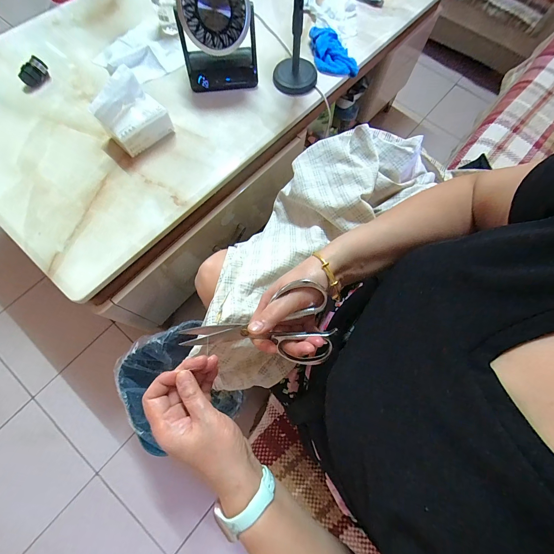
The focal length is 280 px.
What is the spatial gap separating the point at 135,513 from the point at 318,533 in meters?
0.730

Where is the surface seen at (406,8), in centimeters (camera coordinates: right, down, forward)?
(40.4, -83.8, 86.7)

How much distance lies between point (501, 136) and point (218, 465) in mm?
1013

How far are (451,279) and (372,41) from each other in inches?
34.44

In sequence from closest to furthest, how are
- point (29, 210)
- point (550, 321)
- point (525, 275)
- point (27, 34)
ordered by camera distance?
point (550, 321) < point (525, 275) < point (29, 210) < point (27, 34)

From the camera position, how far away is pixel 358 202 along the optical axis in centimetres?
42.4

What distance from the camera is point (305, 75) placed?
0.689 metres

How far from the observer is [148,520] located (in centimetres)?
75.3

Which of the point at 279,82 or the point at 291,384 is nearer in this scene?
the point at 291,384

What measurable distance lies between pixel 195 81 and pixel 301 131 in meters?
0.283

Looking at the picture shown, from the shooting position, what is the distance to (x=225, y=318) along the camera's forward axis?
0.348 m

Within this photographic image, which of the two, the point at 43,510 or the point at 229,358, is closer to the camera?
the point at 229,358

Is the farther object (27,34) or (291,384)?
(27,34)

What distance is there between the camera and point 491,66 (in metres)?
1.425

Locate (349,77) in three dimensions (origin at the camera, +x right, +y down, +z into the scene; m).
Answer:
(0.192, -0.530, 0.738)

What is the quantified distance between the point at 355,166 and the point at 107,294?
534 millimetres

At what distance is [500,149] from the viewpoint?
75.3 centimetres

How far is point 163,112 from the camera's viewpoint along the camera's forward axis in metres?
0.580

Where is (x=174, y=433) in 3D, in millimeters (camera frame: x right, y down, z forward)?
(-103, 156, 277)

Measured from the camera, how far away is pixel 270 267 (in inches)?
16.22

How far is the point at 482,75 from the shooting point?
1.479 metres

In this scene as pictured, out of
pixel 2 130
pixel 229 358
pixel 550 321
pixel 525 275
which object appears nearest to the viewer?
pixel 550 321

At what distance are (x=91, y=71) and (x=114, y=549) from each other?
4.002 ft
